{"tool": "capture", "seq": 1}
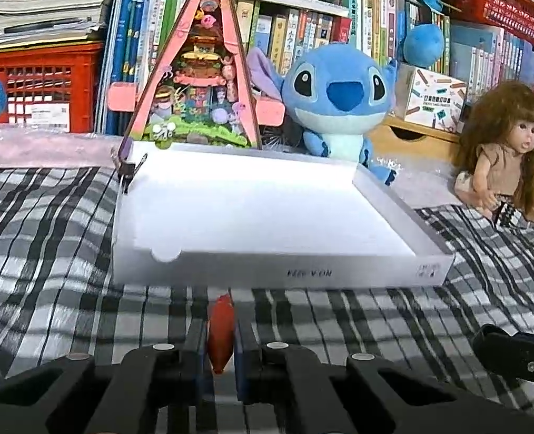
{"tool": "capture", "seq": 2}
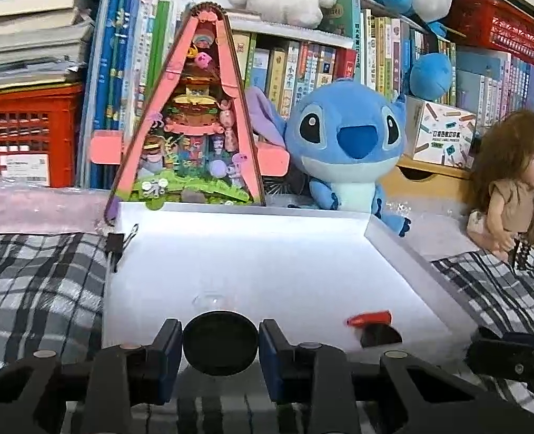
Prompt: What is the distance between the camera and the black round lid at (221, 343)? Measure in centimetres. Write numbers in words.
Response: sixteen centimetres

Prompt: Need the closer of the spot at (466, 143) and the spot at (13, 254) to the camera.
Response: the spot at (13, 254)

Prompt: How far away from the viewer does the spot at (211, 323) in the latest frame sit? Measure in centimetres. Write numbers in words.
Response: sixteen centimetres

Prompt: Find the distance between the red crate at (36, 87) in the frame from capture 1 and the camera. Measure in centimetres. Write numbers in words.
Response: forty-seven centimetres

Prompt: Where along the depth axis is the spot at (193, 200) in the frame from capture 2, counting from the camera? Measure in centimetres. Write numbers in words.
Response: forty-two centimetres

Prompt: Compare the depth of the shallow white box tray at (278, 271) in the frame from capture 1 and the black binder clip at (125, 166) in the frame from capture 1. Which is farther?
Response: the black binder clip

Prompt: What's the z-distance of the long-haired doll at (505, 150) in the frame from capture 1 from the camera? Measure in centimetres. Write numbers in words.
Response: fifty-six centimetres

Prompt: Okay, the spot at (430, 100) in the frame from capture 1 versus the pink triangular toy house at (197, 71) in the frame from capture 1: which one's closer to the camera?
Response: the pink triangular toy house at (197, 71) in the frame from capture 1

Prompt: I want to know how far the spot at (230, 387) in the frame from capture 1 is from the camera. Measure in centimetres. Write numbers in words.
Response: twenty-one centimetres

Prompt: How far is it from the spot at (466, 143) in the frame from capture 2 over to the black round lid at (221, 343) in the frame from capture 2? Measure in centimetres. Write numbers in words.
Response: fifty-nine centimetres

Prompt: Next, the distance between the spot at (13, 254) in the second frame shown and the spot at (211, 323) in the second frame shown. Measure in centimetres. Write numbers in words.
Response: twenty-five centimetres

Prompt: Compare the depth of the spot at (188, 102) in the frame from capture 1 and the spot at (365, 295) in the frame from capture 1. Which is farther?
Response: the spot at (188, 102) in the frame from capture 1

